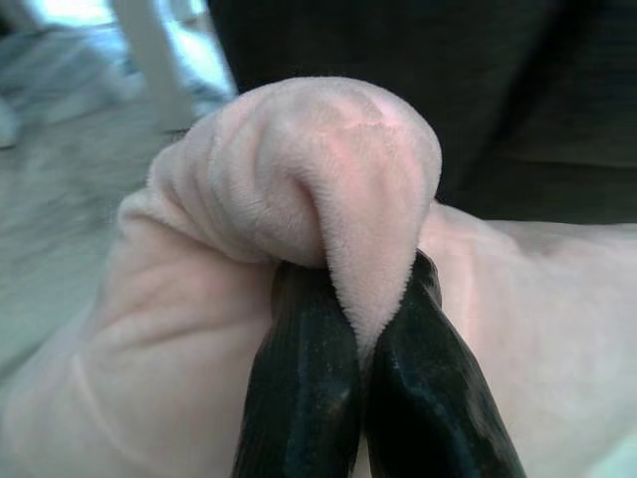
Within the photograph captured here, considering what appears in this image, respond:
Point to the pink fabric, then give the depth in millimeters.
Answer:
(328,179), 61 millimeters

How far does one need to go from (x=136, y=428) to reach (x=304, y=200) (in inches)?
3.46

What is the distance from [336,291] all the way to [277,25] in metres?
0.213

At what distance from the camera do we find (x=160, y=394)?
4.28 inches

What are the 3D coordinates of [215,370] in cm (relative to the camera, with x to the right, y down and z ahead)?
(-2.7, 3.6, 10.7)

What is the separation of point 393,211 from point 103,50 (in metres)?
0.868

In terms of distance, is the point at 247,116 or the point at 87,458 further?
the point at 87,458

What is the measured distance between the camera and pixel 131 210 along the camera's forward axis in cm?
11.4

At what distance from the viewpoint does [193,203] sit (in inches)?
3.81

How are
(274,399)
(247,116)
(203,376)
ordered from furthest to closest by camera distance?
1. (203,376)
2. (247,116)
3. (274,399)

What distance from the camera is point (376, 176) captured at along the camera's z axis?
6.3cm

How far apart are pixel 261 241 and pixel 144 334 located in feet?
0.195

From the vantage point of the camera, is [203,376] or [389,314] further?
[203,376]

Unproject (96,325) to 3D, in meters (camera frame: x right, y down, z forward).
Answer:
(-0.064, 0.026, 0.115)

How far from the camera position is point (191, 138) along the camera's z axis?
0.099m

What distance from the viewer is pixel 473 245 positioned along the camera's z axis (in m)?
0.118

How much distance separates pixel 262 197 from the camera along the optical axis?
0.221ft

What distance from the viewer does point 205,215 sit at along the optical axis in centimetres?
9.6
